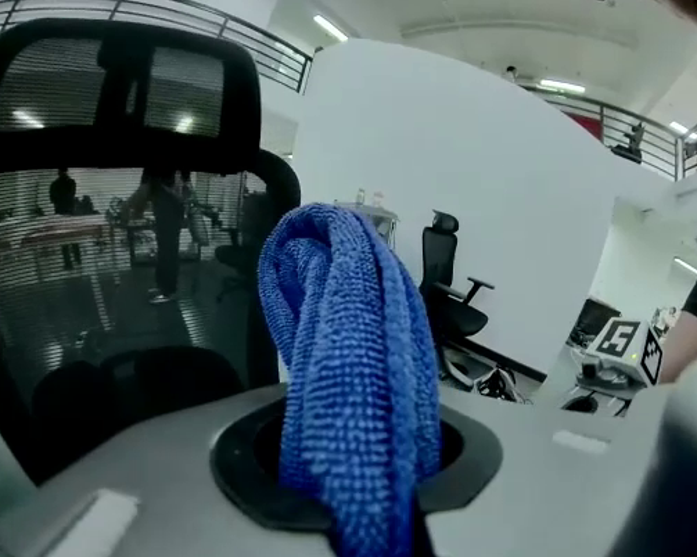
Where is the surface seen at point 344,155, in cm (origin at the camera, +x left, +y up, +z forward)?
(5.3, 150.0, 232.7)

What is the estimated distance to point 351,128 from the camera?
2.209 metres

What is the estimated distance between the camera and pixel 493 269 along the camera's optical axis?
62.40 inches

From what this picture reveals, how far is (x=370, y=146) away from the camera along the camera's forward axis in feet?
6.894

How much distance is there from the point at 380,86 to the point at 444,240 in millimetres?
1966

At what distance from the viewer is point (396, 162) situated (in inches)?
77.09

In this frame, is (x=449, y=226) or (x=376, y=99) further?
(x=376, y=99)

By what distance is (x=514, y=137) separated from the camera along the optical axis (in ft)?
4.178

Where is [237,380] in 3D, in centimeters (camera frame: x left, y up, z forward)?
(16.0, -14.8, 26.5)

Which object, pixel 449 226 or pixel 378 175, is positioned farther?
pixel 378 175

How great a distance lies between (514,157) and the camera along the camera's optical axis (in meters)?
1.315

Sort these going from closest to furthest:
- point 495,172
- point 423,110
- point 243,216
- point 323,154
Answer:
point 243,216
point 495,172
point 423,110
point 323,154

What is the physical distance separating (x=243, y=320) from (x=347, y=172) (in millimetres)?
2467

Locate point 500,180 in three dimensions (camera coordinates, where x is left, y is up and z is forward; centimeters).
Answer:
(-128.5, 82.5, 142.8)

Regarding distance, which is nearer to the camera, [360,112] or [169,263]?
[169,263]

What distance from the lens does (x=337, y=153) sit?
238.3 centimetres

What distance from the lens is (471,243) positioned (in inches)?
65.60

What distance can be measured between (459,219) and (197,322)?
6.477 ft

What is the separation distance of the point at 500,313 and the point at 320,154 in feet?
9.177

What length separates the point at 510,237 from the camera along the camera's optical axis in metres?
1.464

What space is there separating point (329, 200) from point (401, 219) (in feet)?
3.355

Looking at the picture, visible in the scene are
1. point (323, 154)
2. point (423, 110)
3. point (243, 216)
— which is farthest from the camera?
point (323, 154)

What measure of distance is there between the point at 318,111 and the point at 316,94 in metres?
0.328
